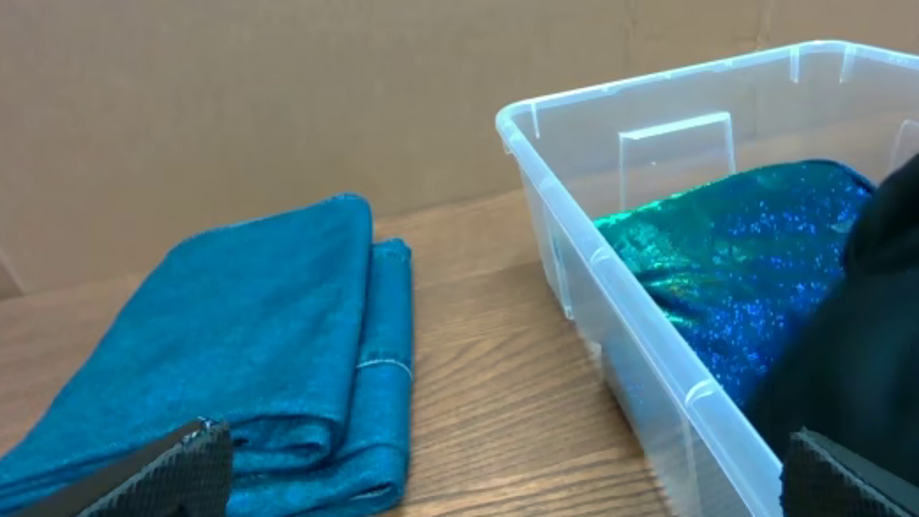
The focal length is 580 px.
Operator: Vertical offset of the bin at 503,479 w.r.t. gripper axis, tool frame. Measure in mm. Just the number. Count up as positive.
Robot: -167
Operator: Depth of the bin at 503,479 from the viewer? Measure in mm. Just the number.
Robot: 299
